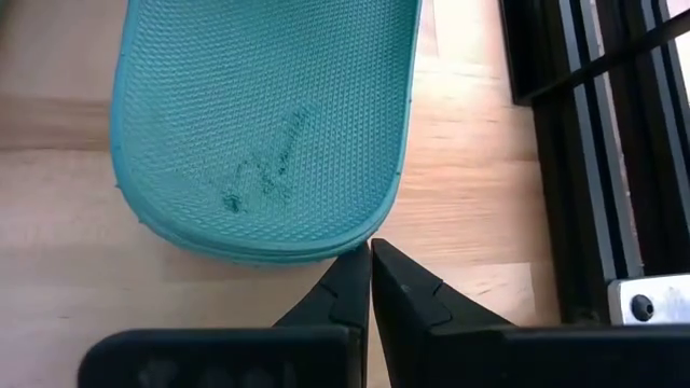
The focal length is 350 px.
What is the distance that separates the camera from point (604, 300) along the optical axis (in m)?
0.13

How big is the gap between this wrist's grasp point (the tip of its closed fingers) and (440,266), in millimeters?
37

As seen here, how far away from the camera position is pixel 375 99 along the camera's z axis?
0.12 meters

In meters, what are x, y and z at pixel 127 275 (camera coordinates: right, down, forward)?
(-0.062, 0.024, 0.101)

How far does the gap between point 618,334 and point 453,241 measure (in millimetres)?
104

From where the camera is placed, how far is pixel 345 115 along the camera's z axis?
11.4 centimetres

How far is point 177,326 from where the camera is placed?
0.10 meters

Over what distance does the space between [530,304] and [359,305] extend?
0.357 ft

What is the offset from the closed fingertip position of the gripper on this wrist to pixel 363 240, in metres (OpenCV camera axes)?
(-0.004, -0.005, -0.006)

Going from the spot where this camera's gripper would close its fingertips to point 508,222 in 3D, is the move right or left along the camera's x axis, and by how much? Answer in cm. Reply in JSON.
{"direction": "right", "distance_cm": 5.9}

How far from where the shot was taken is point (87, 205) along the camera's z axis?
0.10 metres

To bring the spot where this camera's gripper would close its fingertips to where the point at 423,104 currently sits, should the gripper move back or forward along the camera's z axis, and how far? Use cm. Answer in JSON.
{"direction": "forward", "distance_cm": 3.6}

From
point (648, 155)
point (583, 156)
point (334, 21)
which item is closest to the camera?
point (334, 21)

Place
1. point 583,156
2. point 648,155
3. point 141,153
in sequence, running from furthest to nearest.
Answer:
1. point 648,155
2. point 583,156
3. point 141,153

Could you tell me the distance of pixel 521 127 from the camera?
15.8 centimetres

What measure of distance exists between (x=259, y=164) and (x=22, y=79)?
7.4cm

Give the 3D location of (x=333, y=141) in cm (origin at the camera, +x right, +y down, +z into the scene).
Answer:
(-0.3, -1.6, 11.1)

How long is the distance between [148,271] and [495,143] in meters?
0.14

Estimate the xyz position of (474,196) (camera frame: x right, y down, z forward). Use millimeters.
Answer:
(54, 1, 144)

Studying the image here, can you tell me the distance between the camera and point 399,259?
0.09m

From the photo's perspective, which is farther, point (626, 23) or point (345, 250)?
point (626, 23)

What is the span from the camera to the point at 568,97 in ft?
0.48

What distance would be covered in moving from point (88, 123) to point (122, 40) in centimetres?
2.7

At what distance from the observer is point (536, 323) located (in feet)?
0.46

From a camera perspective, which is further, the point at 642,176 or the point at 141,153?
the point at 642,176

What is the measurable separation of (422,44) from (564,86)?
6.1 cm

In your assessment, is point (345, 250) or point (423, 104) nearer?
point (345, 250)
